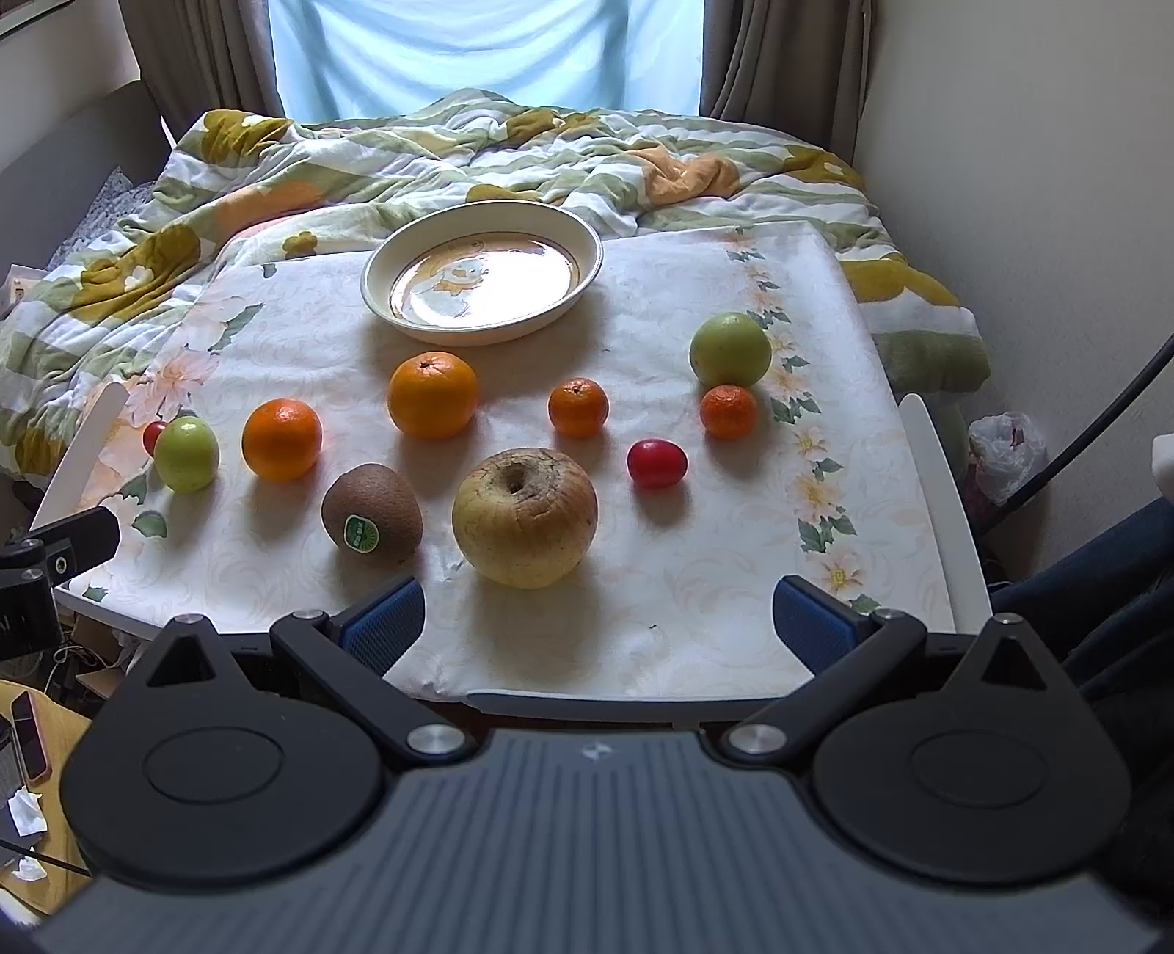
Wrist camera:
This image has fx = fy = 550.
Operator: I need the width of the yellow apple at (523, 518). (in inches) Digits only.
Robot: 2.8
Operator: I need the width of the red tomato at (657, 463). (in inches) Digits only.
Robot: 1.4
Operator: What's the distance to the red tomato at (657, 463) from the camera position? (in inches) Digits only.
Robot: 12.2
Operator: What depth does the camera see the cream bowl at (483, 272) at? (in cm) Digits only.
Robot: 44.9
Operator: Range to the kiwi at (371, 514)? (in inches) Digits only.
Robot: 10.5
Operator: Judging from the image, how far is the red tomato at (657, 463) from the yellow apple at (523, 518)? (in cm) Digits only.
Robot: 10.0
